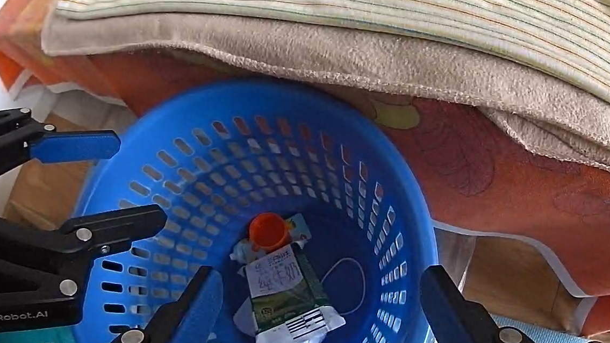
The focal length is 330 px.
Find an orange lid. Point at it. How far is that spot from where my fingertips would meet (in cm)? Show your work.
Where the fingertips would meet: at (324, 274), depth ≈ 12.9 cm
Orange lid: at (267, 230), depth ≈ 40.5 cm
Ahead = object depth − fingertip depth = 40.5 − 12.9 = 27.6 cm
Right of the fingertips ≈ -6.9 cm
Down from the fingertips ≈ 2.1 cm
Total distance = √(ahead² + right² + down²) = √(27.6² + (-6.9)² + 2.1²) = 28.5 cm
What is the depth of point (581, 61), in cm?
12.0
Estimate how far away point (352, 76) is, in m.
0.138
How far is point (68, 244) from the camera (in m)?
0.098
